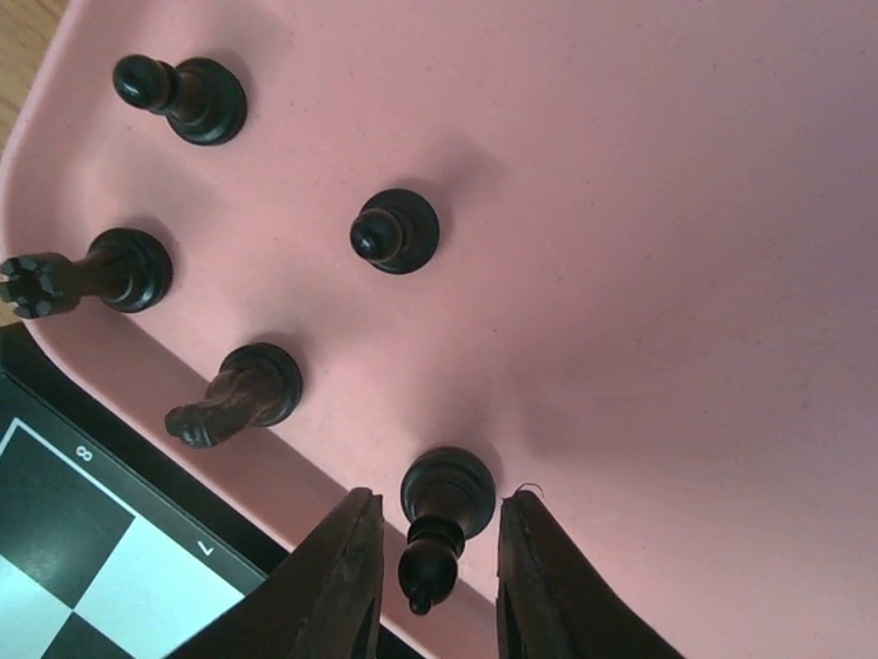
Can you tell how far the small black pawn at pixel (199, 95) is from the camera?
~9.4 cm
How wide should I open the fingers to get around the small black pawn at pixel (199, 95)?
~2.2 cm
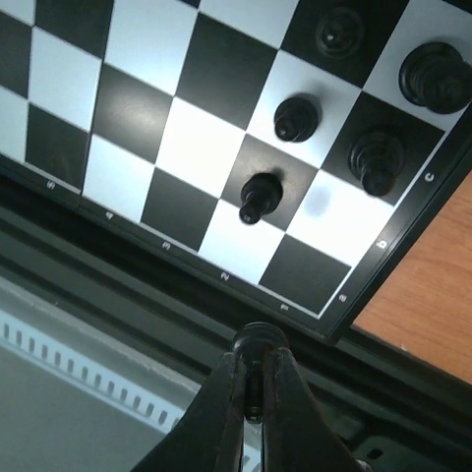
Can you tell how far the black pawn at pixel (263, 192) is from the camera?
~14.9 cm
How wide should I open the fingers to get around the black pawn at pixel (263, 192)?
~1.5 cm
